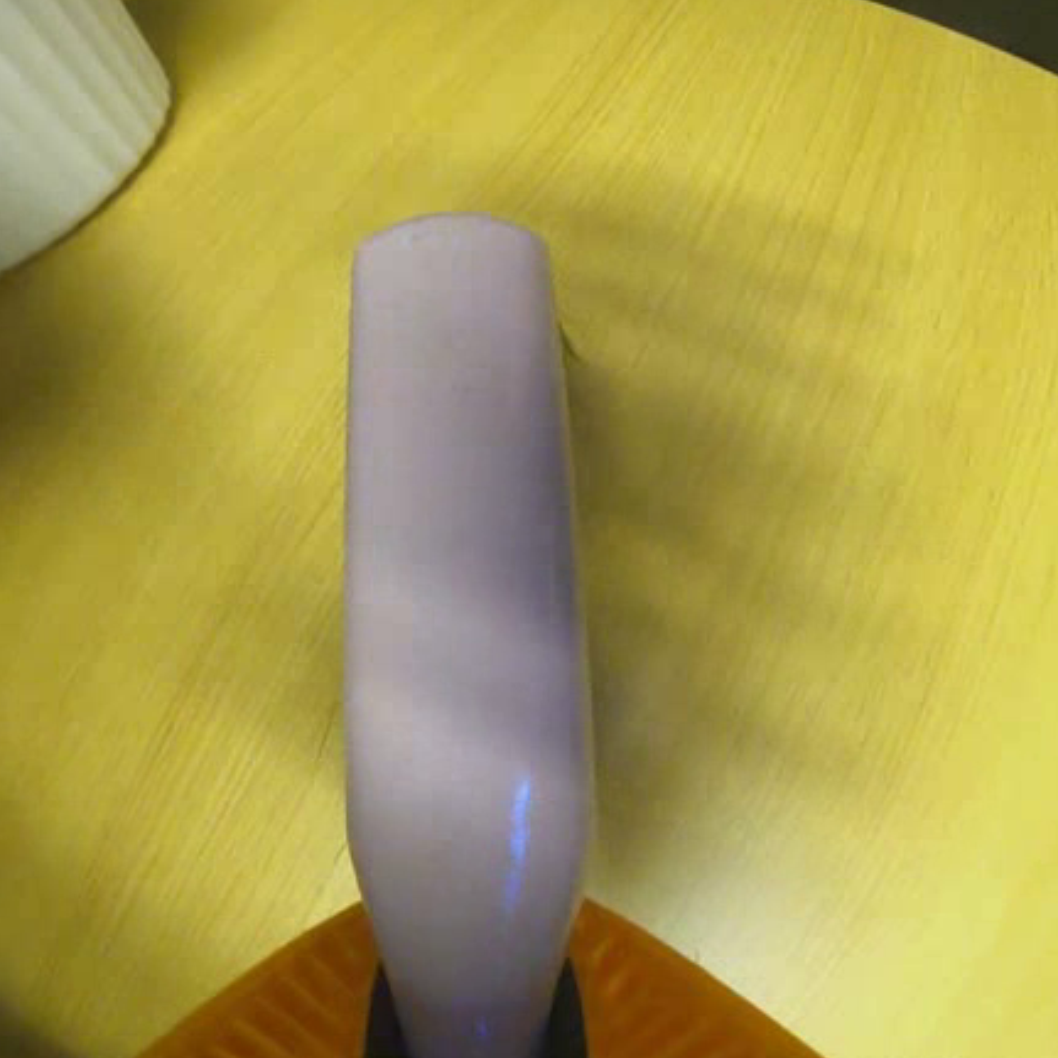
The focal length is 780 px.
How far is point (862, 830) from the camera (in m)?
0.166
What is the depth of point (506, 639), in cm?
10.2
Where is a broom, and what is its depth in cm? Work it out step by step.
Location: (465, 634)
Opposite edges: (350, 841), (588, 840)
Apparent size = √((588 − 350)² + (841 − 840)²) = 238 px
Actual size ≈ 3.2 cm
Depth = focal length × actual size ÷ apparent size = 780 × 3.2 ÷ 238 = 10.5 cm
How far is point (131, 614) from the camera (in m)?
0.194
